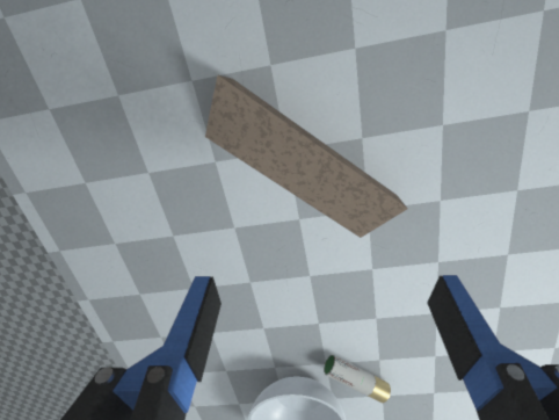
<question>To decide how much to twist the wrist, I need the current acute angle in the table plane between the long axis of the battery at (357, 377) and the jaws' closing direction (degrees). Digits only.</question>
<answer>32</answer>
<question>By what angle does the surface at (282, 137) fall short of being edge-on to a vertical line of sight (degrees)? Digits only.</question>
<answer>55</answer>
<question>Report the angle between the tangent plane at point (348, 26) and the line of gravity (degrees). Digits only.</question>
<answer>90</answer>
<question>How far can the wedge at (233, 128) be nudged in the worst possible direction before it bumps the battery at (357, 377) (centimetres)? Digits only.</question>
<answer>13.0</answer>
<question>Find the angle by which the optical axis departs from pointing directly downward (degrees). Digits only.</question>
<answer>22</answer>
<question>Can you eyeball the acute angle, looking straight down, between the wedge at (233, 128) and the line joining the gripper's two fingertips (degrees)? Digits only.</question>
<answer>33</answer>
